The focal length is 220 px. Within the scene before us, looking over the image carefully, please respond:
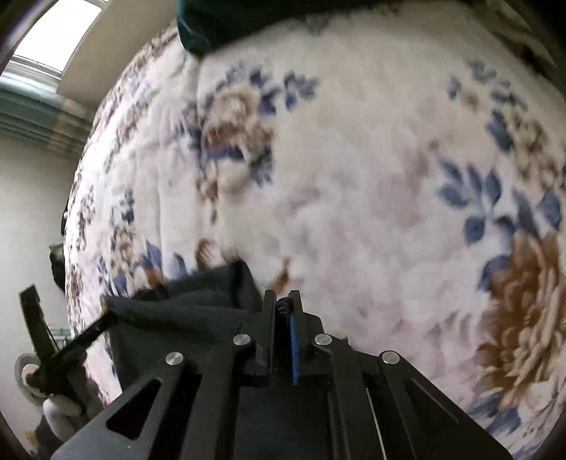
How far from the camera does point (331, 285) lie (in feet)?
0.549

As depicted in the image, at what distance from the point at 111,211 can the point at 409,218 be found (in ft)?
1.700

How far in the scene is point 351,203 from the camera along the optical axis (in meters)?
0.171

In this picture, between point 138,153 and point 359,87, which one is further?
point 138,153

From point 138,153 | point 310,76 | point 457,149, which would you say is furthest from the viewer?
point 138,153

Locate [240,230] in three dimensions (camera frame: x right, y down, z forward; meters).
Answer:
(-0.045, -0.008, 0.213)

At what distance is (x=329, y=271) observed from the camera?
170mm

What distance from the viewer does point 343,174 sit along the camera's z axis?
177 millimetres

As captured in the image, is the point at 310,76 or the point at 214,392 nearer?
the point at 214,392

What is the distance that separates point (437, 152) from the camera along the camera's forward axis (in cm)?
14.3

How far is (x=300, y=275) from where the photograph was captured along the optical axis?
17.9 cm

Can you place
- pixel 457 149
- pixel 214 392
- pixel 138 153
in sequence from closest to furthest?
pixel 214 392 < pixel 457 149 < pixel 138 153

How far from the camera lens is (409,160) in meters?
0.154

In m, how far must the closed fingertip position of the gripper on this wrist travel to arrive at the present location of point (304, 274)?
0.051

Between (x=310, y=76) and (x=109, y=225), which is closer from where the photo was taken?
(x=310, y=76)

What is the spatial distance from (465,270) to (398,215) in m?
0.072

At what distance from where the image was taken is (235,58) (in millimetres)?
262

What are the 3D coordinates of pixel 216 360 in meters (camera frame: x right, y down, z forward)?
(-0.024, 0.042, 0.064)

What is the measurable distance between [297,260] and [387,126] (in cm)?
14.7

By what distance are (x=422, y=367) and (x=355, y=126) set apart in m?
0.216

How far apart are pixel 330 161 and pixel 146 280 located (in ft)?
0.972

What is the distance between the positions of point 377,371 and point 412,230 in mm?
120

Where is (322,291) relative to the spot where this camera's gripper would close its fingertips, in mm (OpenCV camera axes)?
(28, 6, 40)

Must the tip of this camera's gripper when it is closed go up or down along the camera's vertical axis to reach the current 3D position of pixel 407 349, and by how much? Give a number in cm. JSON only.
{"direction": "down", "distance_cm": 4.9}

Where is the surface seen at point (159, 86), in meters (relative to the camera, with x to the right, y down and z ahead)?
(-0.303, -0.364, 0.362)

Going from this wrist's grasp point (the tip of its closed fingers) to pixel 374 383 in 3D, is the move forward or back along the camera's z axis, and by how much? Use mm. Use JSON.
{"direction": "back", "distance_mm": 70}

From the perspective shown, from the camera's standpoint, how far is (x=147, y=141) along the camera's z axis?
1.100 feet
